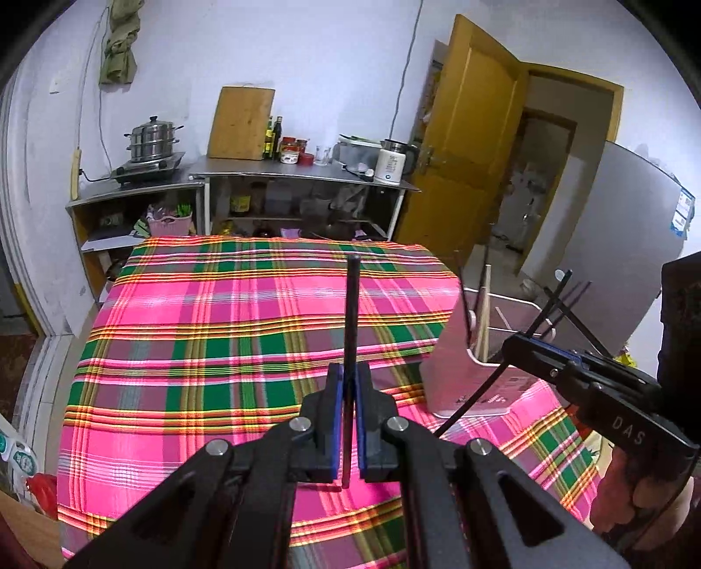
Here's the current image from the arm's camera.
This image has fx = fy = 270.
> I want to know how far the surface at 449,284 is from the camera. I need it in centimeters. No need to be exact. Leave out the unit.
59
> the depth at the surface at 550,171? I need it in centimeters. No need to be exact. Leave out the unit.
240
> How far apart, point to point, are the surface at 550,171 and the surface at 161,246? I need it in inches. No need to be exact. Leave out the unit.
153
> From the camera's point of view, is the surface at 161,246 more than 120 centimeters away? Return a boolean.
false
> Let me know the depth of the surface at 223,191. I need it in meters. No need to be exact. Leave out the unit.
1.27
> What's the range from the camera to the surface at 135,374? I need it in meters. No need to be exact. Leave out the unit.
0.26
